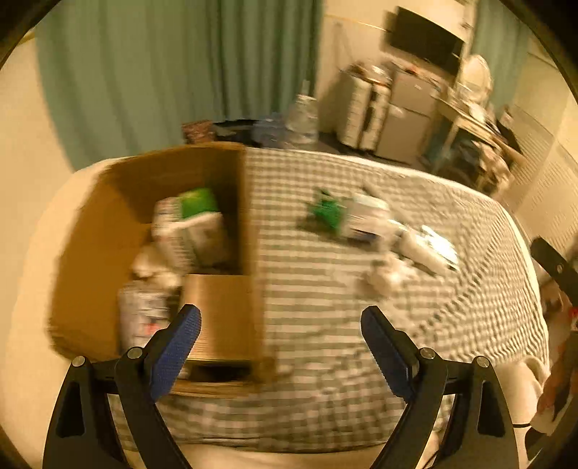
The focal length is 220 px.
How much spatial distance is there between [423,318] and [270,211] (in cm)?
31.9

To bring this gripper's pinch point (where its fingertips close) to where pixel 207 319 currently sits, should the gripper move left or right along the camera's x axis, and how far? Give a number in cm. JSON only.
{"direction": "left", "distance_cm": 7.5}

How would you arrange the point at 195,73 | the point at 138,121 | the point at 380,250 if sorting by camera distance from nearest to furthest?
the point at 380,250 < the point at 138,121 < the point at 195,73

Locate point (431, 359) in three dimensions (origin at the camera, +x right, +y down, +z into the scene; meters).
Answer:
(0.059, 0.044, 0.063)

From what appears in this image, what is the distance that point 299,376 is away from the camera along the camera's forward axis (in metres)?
0.24

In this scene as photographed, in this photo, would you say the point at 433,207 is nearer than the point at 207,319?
No

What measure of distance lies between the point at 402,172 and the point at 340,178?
0.584 feet

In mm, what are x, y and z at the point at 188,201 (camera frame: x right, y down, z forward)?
(-124, -61, 280)

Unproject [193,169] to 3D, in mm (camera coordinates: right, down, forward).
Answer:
(-118, -105, 274)

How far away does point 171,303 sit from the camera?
0.908 feet

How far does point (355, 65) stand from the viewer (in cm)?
121.6

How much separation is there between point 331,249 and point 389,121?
1532 millimetres

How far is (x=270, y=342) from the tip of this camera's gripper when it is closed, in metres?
0.17

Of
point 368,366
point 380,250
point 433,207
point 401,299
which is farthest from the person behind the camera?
point 433,207

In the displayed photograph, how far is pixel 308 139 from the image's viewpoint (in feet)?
4.68

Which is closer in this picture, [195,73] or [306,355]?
[306,355]

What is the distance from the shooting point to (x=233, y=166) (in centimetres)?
27.4

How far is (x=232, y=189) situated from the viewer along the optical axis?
1.009ft

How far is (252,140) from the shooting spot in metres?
1.51

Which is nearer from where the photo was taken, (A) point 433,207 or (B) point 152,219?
(B) point 152,219

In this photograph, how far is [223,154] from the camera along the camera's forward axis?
0.26m

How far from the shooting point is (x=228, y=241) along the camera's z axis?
0.961 feet

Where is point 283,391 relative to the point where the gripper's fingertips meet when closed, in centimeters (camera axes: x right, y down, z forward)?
(0.4, 14.2, 9.9)

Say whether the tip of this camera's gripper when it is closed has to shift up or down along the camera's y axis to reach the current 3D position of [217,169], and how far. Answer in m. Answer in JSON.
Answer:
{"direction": "up", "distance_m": 0.139}

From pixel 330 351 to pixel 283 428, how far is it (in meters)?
0.12

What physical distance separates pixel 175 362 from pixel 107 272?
264 mm

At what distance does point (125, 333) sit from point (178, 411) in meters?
0.12
